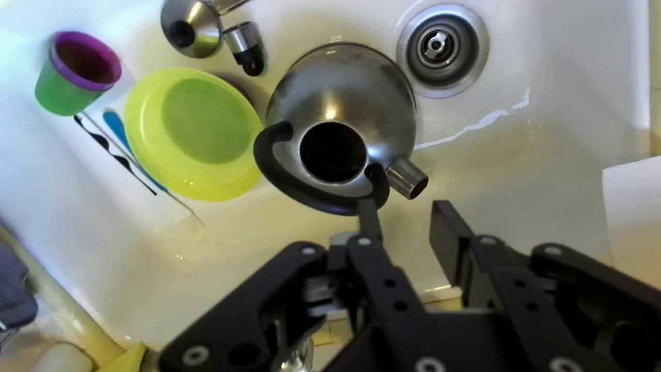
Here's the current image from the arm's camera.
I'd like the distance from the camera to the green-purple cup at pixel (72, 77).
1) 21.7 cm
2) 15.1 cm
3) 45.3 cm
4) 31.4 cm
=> 3) 45.3 cm
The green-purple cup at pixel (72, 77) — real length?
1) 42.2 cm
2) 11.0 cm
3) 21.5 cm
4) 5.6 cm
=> 2) 11.0 cm
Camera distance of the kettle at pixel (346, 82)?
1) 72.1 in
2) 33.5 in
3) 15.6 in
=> 3) 15.6 in
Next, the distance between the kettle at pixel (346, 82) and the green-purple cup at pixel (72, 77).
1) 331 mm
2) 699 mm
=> 1) 331 mm
